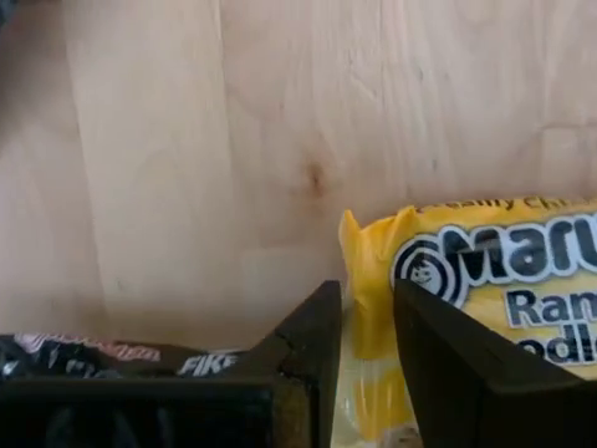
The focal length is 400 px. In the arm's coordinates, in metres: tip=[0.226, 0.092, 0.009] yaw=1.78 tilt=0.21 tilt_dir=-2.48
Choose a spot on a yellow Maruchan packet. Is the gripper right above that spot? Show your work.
Yellow Maruchan packet: pixel (561, 293)
Spot straight below the gripper: (364, 295)
Error right in the image ≈ 0.049 m
Error up in the image ≈ 0.004 m
Image right, in the arm's axes = (cos(yaw), sin(yaw)) = (cos(1.78), sin(1.78)) = (-0.208, 0.978)
Image up, in the arm's axes = (-sin(yaw), cos(yaw)) = (-0.978, -0.208)
Move = error right × image right + error up × image up = 0.049 × (-0.208, 0.978) + 0.004 × (-0.978, -0.208) = (-0.014, 0.047) m
Target = tip + move = (0.226, 0.092) + (-0.014, 0.047) = (0.212, 0.139) m
Length of the move = √((-0.014)² + 0.047²) = 0.049 m
Lined up (within 0.02 m)? 0.049 ≥ 0.02, so no
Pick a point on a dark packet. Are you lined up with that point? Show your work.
Dark packet: pixel (77, 355)
Spot straight below the gripper: (364, 295)
Error right in the image ≈ -0.077 m
Error up in the image ≈ -0.015 m
Image right, in the arm's axes = (cos(yaw), sin(yaw)) = (cos(1.78), sin(1.78)) = (-0.208, 0.978)
Image up, in the arm's axes = (-sin(yaw), cos(yaw)) = (-0.978, -0.208)
Move = error right × image right + error up × image up = -0.077 × (-0.208, 0.978) + (-0.015) × (-0.978, -0.208) = (0.031, -0.072) m
Target = tip + move = (0.226, 0.092) + (0.031, -0.072) = (0.257, 0.020) m
Length of the move = √(0.031² + (-0.072)²) = 0.078 m
Lined up (within 0.02 m)? 0.078 ≥ 0.02, so no
